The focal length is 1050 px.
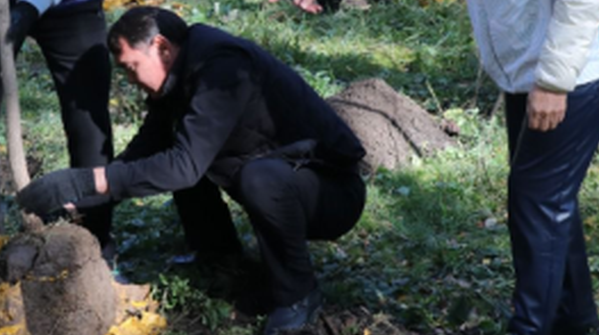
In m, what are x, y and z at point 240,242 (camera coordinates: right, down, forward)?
(-0.24, 0.30, 4.28)

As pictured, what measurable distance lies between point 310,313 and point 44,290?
3.14 ft

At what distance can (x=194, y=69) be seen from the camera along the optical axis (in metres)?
3.50

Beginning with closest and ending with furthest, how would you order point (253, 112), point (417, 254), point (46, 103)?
point (253, 112), point (417, 254), point (46, 103)

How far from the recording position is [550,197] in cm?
316

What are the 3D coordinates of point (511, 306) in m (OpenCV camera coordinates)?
(0.74, 0.49, 3.88)

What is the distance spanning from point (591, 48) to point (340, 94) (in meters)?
2.90

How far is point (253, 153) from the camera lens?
3.74 metres

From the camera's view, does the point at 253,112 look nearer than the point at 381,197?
Yes

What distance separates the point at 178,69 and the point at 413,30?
4.43 metres

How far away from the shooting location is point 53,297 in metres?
3.33

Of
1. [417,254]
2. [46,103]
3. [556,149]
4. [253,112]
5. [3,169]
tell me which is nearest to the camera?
[556,149]

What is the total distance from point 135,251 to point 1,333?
1167mm

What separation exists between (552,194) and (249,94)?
1041 millimetres

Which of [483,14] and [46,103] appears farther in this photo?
[46,103]

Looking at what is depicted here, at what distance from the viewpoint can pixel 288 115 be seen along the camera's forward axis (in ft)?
12.2

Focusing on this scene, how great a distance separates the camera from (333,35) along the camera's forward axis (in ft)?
25.3

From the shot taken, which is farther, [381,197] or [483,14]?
[381,197]

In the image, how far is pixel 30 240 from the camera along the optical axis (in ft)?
11.2

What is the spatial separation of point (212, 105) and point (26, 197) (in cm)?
68

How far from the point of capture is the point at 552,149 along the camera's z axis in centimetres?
309

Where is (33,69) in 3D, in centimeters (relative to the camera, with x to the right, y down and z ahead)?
(-178, -65, 691)

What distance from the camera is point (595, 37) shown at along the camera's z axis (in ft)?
9.66
